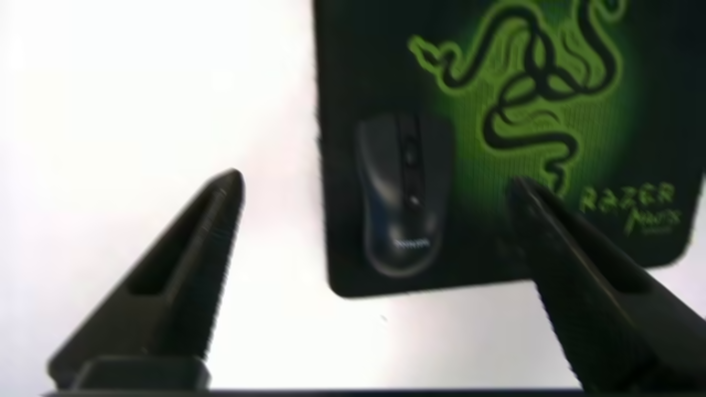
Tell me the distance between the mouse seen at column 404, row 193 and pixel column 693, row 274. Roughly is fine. I'd say 252 millimeters.
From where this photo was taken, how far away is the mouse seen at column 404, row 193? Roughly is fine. Looks like 227 millimeters.
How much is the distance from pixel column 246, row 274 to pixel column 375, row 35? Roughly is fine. 173 millimeters
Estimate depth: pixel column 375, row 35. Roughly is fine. Roughly 209 millimeters.
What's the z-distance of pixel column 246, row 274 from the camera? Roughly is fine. About 242 millimeters.
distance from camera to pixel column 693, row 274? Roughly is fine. 280 millimeters or so.
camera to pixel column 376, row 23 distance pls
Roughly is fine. It's roughly 208 millimeters from the lens.
